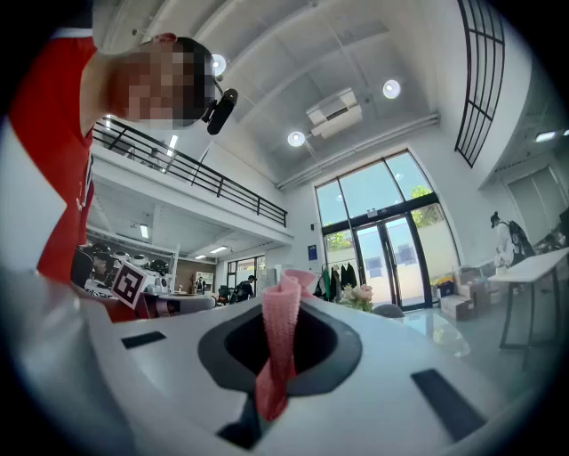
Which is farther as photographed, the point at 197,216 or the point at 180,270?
the point at 180,270

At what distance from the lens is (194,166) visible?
9.756ft

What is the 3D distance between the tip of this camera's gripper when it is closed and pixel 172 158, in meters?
3.734

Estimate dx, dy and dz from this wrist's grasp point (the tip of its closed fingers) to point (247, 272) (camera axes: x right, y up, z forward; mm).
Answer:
(-1890, -2024, 6003)

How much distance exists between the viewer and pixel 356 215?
12.820 ft

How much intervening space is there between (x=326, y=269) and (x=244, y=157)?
4.753 metres

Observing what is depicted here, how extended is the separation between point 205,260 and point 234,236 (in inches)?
158.65

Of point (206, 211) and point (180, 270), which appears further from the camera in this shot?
point (180, 270)

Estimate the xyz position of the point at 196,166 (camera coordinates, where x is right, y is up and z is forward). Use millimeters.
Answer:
(-2435, 1656, 2981)

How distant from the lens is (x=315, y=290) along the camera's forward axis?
3622 mm

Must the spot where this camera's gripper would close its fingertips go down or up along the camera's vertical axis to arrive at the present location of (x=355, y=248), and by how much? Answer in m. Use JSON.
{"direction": "down", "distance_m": 0.528}

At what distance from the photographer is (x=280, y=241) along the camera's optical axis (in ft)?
14.427

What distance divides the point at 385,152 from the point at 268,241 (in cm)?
537.5

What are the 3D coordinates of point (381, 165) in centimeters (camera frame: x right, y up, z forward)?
(324.9, 218.4, 376.0)

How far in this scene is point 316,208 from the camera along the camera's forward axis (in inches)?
180.26

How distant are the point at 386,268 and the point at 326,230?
2.127 m

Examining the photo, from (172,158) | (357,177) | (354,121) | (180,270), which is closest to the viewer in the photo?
(172,158)

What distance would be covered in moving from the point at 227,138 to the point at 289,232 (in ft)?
13.145

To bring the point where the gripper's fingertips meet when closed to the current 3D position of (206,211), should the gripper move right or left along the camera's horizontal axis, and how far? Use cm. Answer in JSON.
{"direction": "left", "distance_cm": 167.6}

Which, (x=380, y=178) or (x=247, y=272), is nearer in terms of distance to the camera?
(x=380, y=178)

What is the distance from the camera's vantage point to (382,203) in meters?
3.486

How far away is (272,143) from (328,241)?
4213mm

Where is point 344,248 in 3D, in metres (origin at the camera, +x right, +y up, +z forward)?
(1.740, -0.607, 3.835)

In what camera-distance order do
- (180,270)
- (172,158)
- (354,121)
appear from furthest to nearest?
(180,270)
(354,121)
(172,158)

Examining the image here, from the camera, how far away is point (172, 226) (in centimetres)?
342.6

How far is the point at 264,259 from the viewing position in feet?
18.647

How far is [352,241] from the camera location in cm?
374.3
